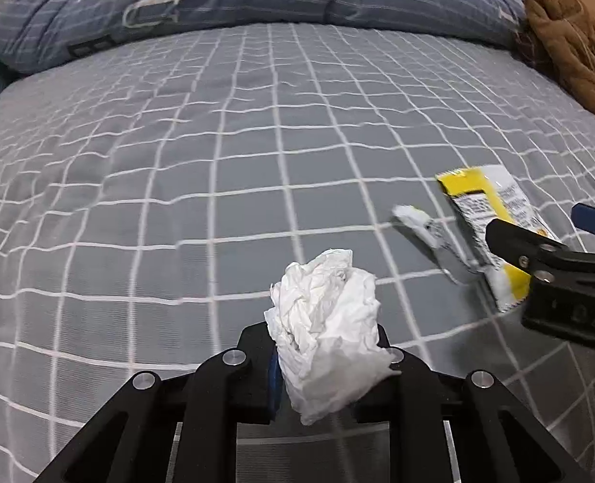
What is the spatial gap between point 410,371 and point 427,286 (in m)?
0.089

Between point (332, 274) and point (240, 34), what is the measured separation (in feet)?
1.903

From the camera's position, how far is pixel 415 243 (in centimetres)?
16.7

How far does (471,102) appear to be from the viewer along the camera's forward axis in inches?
11.98

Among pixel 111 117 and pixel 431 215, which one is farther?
pixel 111 117

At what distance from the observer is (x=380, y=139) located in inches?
8.93

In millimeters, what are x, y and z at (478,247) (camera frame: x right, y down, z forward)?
(114, 5, 161)

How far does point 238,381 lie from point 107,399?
97 mm

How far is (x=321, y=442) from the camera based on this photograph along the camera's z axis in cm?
10.2

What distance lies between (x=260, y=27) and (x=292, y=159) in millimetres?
497

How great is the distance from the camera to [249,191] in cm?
19.1

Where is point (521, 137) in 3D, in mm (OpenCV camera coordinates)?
(262, -121, 257)

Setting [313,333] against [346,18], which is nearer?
[313,333]

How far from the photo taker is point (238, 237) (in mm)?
170

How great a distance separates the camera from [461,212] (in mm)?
178

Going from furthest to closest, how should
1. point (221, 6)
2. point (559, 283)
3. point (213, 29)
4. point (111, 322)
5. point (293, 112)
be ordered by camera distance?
point (213, 29) → point (221, 6) → point (293, 112) → point (111, 322) → point (559, 283)

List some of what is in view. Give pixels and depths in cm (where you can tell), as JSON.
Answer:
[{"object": "small torn wrapper strip", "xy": [429, 234], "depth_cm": 15.4}, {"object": "bed", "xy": [170, 186], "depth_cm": 19.4}, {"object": "yellow-and-white snack packet", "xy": [492, 214]}, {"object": "crumpled white tissue", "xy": [328, 325], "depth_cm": 8.1}]

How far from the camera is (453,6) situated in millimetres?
488
